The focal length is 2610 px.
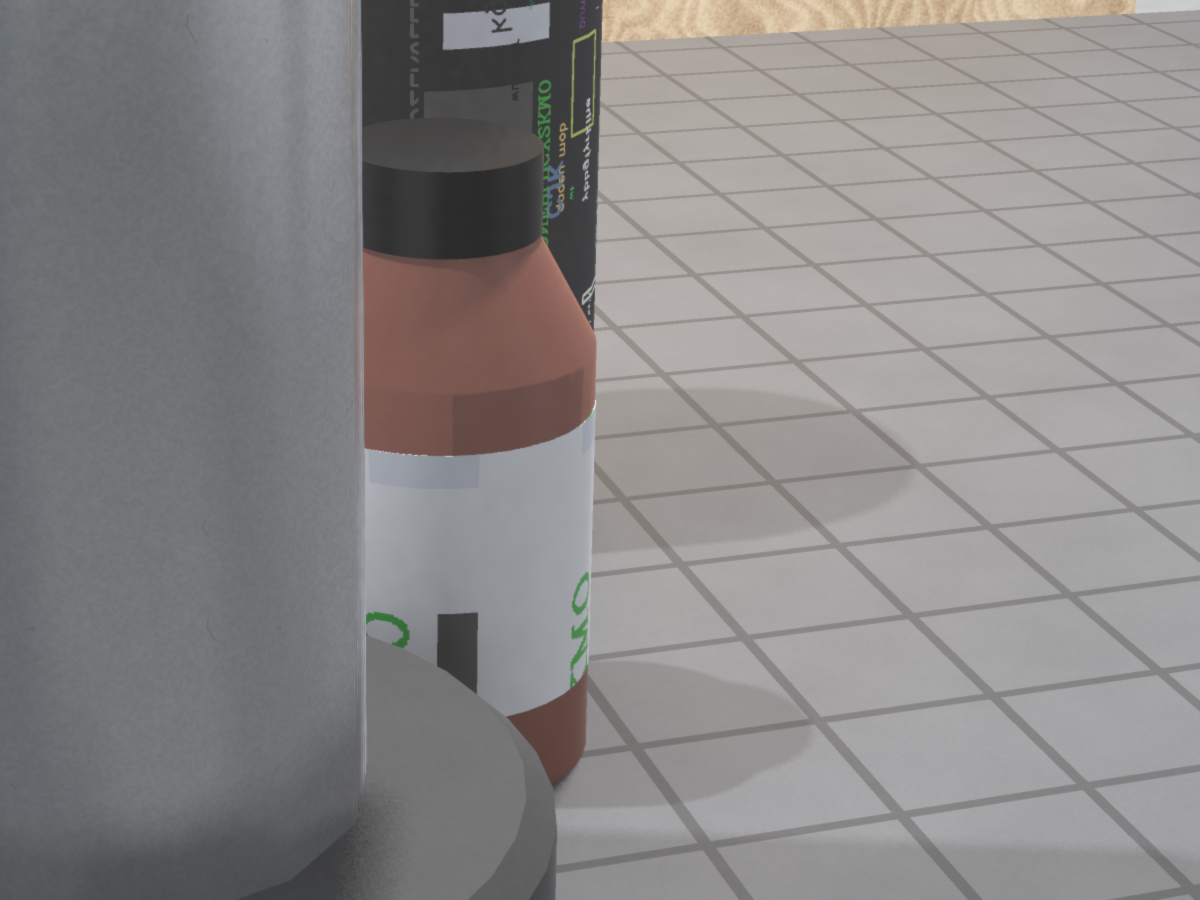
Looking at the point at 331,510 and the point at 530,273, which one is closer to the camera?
the point at 331,510

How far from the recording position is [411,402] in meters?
0.376

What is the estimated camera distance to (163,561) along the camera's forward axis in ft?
0.947

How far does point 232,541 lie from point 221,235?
0.118ft

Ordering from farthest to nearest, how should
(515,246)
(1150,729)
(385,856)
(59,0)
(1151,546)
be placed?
(1151,546) → (1150,729) → (515,246) → (385,856) → (59,0)

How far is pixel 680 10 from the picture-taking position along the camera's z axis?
1.055 m

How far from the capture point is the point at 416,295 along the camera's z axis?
0.377 metres

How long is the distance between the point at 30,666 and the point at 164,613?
1.6 centimetres

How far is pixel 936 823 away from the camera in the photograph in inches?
15.78

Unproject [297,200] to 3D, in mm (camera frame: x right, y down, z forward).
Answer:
(-33, -27, 287)

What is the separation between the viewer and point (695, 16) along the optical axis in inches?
41.67

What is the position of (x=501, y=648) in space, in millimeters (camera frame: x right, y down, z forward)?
(-15, 30, 393)

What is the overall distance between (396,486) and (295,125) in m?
0.105

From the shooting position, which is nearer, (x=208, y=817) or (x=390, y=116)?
(x=208, y=817)

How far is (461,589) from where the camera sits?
38.7cm

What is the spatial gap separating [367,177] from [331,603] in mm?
86

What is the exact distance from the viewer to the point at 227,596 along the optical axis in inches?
11.64
